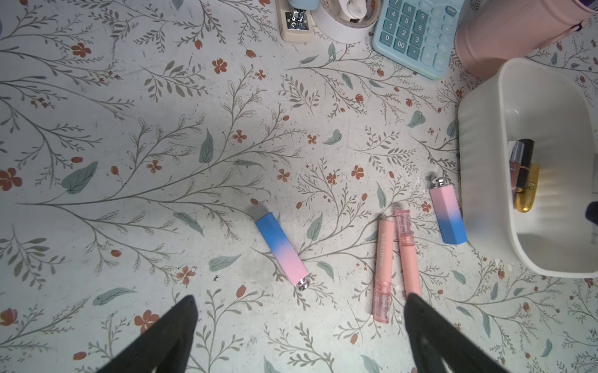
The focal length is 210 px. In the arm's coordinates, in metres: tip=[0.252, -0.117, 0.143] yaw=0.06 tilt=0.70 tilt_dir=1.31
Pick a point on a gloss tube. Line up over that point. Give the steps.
Gloss tube: pixel (381, 307)
Going straight down, the gripper lands at: (267, 262)
Offset right in the picture ≈ 0.123 m
Offset up in the picture ≈ -0.047 m
Picture right, in the arm's axes = (cos(yaw), sin(yaw)) = (cos(0.06), sin(0.06)) = (0.998, 0.060)
Picture up, in the arm's axes = (-sin(yaw), cos(yaw)) = (-0.060, 0.998)
Move = offset right × picture right + offset up × picture up = 0.123 × (0.998, 0.060) + (-0.047) × (-0.060, 0.998) = (0.126, -0.040) m
Target = tip + move = (0.252, -0.117) + (0.126, -0.040) = (0.378, -0.157) m
Length of the move = √(0.126² + (-0.040)²) = 0.132 m
Lined up already (within 0.02 m)? 0.132 ≥ 0.02, so no
